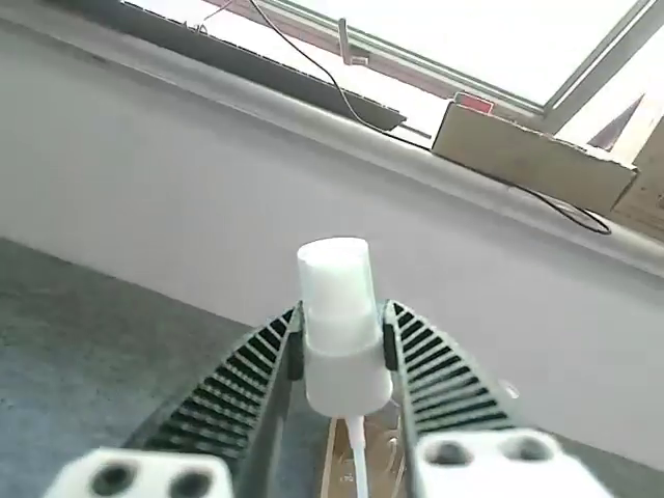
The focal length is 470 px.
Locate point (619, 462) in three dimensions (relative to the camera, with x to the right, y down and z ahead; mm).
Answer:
(343, 254, 557)

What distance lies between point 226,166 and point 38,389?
0.256 metres

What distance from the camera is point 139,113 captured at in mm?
465

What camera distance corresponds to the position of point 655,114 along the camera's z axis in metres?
0.463

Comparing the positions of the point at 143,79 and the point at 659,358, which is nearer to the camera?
the point at 143,79

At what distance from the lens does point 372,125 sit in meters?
0.450

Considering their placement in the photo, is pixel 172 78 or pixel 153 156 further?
pixel 153 156

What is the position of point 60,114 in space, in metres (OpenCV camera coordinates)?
(-0.272, -0.134, 0.471)

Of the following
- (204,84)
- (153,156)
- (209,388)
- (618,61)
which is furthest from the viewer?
(618,61)

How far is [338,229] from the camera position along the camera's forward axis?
19.64 inches

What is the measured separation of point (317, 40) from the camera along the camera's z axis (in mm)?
798

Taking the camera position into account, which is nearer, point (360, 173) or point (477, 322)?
point (360, 173)

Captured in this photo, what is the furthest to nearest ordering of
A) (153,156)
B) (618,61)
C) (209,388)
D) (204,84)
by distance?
(618,61), (153,156), (204,84), (209,388)

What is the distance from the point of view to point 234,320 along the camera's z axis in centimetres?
54.9

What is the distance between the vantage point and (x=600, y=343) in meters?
0.529

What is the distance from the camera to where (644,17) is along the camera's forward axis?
69.4 cm

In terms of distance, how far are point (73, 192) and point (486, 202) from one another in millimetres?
427

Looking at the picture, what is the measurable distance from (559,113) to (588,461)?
54.4 centimetres

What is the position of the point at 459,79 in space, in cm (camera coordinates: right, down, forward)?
(21.6, -28.7, 79.8)

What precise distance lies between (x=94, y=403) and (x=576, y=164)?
46.2 cm

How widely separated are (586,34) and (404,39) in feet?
0.936

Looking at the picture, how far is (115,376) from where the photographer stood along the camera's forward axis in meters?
0.412

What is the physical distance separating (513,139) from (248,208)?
0.880 feet
